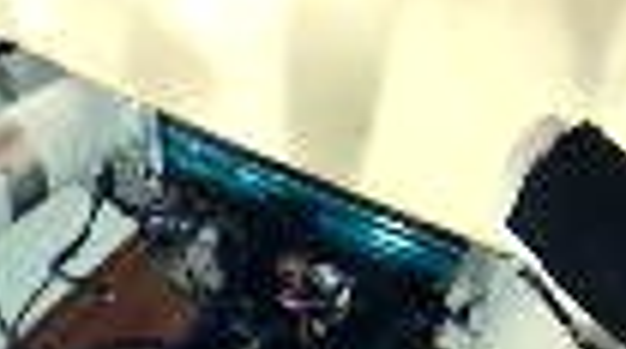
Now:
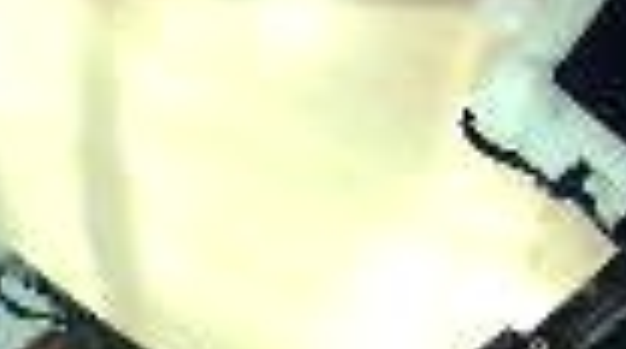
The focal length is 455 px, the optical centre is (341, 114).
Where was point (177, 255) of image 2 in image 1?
[479, 44]
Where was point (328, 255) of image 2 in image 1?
out of view
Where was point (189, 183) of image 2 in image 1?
out of view
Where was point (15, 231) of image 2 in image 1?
[184, 84]
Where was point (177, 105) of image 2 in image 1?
out of view
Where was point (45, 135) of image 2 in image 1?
out of view
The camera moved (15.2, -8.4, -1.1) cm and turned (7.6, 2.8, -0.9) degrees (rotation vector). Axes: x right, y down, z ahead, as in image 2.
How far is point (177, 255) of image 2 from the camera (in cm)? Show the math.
Match in image 1: (479, 44)
Lens distortion: too large to triangulate
Depth ≈ 24.3 cm
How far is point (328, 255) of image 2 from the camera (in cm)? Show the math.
Match in image 1: out of view, so can't triangulate
Depth ≈ 19.6 cm
